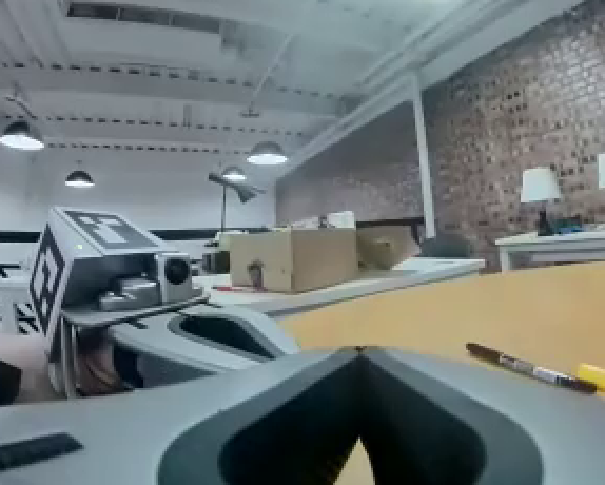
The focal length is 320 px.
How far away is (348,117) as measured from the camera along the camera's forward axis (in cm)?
391.6

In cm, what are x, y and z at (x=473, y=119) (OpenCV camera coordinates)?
(146.7, -104.5, 233.7)

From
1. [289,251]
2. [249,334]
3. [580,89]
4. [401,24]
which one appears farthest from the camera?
[401,24]

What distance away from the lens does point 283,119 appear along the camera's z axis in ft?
15.34

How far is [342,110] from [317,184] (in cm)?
134.7

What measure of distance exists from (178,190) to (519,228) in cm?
473.7

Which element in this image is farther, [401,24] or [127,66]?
[127,66]

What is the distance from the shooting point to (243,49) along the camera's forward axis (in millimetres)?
2917

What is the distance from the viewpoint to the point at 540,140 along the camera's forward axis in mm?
1797

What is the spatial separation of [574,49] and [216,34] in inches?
111.04

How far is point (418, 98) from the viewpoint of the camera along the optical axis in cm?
283.8

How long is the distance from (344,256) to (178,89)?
367.8 centimetres

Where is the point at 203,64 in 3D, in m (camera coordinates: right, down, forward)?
(-1.048, -1.718, 2.845)

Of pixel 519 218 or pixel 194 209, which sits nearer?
pixel 519 218

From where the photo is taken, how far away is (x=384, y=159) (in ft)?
11.68

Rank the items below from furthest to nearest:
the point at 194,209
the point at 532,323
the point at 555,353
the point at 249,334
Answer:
1. the point at 194,209
2. the point at 532,323
3. the point at 555,353
4. the point at 249,334

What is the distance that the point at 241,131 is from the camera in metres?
5.06

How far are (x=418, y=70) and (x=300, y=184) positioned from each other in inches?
125.07

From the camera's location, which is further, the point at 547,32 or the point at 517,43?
the point at 517,43

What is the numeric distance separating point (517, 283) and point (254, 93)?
3597mm

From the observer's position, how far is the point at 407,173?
322.6 cm

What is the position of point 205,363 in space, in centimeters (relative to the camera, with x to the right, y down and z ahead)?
(-4.4, 5.4, 14.3)

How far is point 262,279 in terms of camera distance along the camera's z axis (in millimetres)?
733
